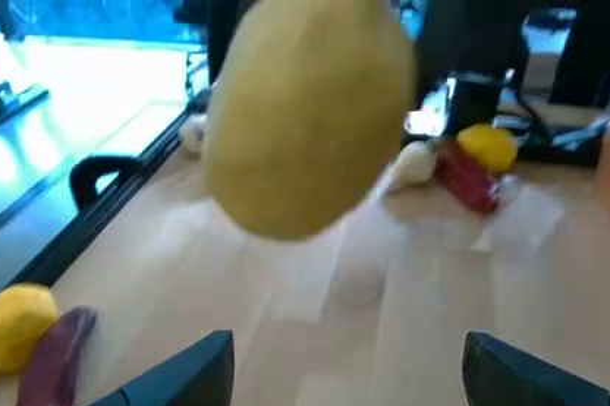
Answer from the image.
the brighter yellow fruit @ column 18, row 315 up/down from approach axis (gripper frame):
down by 9.2 cm
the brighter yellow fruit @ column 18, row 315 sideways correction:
left by 22.1 cm
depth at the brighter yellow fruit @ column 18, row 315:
33.8 cm
